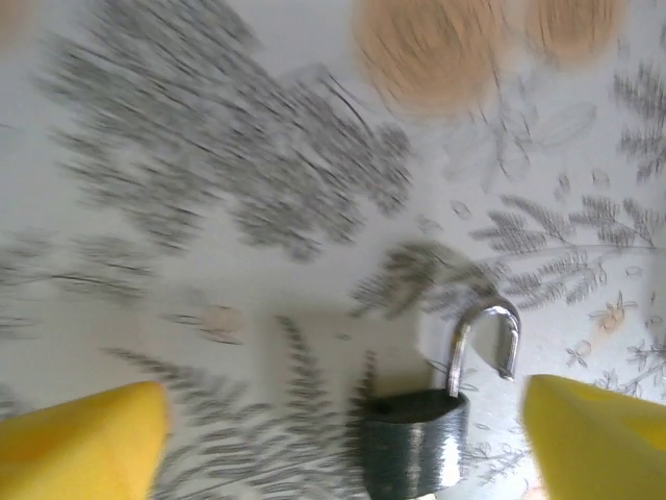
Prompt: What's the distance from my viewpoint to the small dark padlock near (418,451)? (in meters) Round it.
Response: ~0.12 m.

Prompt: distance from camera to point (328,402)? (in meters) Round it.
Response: ~0.12 m.

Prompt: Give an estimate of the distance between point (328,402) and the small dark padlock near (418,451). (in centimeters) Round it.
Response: ~3 cm.

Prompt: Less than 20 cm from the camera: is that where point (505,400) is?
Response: Yes.

